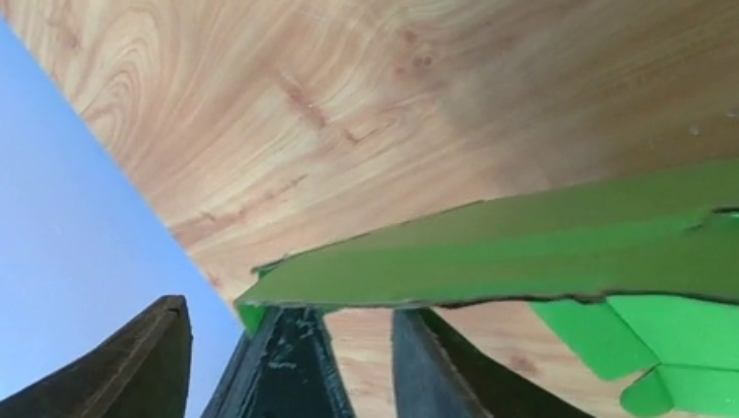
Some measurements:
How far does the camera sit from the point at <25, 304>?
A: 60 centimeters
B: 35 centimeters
A: 60 centimeters
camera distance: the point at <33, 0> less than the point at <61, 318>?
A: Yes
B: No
A: Yes
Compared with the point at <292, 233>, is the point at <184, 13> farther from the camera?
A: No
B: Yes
A: No
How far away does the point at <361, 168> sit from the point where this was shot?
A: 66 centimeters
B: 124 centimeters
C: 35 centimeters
C: 35 centimeters
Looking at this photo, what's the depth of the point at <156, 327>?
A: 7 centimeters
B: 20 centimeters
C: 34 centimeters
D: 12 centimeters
D: 12 centimeters
